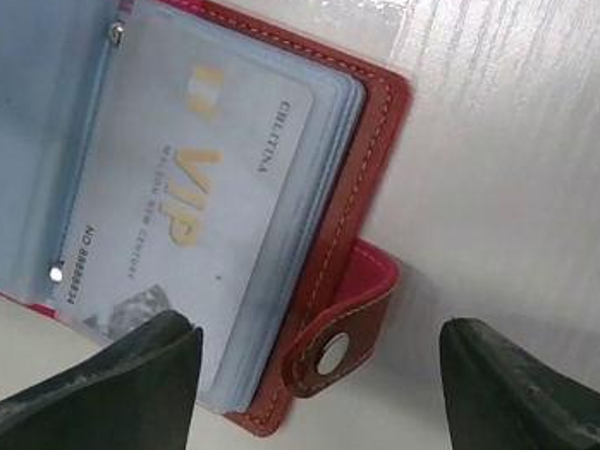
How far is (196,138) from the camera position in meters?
0.171

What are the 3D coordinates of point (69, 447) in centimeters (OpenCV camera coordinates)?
(-2.7, 2.6, 7.8)

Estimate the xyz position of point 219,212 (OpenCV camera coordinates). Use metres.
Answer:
(-0.020, -0.003, 0.172)

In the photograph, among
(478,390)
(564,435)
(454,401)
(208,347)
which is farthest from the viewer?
(208,347)

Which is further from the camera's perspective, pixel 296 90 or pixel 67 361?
pixel 67 361

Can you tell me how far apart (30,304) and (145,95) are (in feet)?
0.246

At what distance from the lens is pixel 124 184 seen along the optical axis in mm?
181

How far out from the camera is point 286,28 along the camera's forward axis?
169 millimetres

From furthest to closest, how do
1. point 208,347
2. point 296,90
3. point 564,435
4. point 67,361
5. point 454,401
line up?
point 67,361
point 208,347
point 296,90
point 454,401
point 564,435

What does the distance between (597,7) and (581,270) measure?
0.191ft

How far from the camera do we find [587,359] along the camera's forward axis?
155mm

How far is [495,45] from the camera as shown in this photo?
15.2 centimetres

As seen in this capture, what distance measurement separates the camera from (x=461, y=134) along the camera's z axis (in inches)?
6.20

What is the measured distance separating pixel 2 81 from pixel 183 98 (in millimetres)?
57

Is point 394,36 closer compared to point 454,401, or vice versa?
point 454,401

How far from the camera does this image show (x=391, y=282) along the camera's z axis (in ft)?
0.502

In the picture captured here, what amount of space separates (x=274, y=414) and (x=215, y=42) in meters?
0.099

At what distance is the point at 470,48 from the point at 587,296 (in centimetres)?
6.3

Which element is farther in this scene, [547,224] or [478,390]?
[547,224]

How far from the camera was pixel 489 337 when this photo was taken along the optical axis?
0.122m

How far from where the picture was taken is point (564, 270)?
154 millimetres

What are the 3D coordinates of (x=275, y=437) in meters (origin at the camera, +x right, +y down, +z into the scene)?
(-0.007, 0.060, 0.189)

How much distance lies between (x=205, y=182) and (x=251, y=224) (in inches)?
0.63
